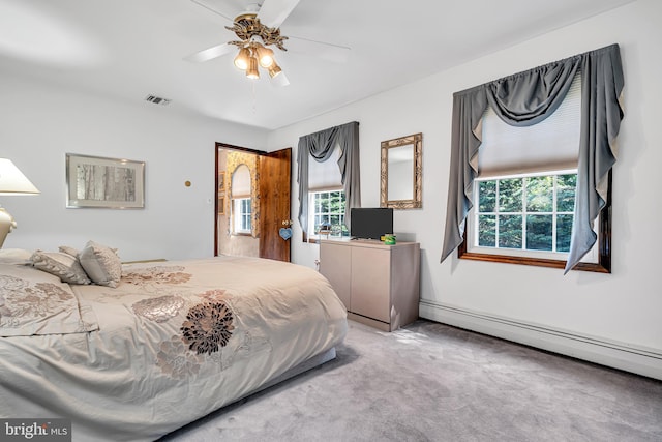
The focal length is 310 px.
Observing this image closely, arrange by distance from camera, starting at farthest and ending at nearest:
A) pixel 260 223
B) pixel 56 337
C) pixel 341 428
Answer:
1. pixel 260 223
2. pixel 341 428
3. pixel 56 337

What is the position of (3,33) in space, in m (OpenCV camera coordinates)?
(-2.75, -1.57, 2.61)

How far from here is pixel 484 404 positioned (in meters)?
1.90

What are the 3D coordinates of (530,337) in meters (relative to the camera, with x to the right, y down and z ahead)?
(1.77, 1.04, 2.76)

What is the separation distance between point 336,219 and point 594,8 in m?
3.39

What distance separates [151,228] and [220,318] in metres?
3.31

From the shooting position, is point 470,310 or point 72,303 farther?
point 470,310

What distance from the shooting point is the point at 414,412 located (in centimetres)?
181

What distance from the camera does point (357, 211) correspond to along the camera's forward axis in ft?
12.6

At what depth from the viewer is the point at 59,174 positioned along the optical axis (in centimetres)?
371

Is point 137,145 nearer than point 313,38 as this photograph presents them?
No

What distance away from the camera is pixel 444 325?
3.33 meters

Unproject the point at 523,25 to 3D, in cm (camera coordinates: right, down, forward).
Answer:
(160, -162, 257)

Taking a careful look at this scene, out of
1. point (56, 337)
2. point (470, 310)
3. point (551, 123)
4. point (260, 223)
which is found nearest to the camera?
point (56, 337)

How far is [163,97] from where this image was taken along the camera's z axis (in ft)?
13.2

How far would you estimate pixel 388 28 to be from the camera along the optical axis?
2.60 metres

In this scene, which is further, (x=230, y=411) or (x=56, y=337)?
(x=230, y=411)

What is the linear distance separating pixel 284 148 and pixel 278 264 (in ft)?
10.4

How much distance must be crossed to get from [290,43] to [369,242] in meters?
2.13

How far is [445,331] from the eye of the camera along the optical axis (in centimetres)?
315

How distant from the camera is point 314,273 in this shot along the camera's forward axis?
2441 mm

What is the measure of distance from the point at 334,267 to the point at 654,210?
111 inches

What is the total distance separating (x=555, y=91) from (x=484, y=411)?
2.48 meters
